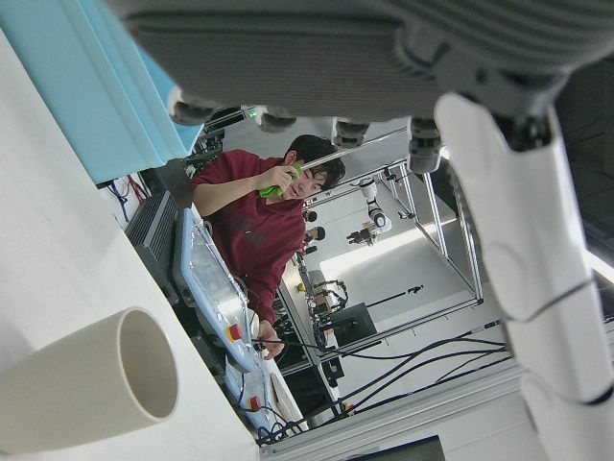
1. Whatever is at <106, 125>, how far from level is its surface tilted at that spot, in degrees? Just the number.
87
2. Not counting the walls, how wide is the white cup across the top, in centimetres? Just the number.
7
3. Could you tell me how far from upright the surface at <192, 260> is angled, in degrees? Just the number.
89
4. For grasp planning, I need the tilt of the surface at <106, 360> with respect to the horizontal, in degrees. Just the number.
88
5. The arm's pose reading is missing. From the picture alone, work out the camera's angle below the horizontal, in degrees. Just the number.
2
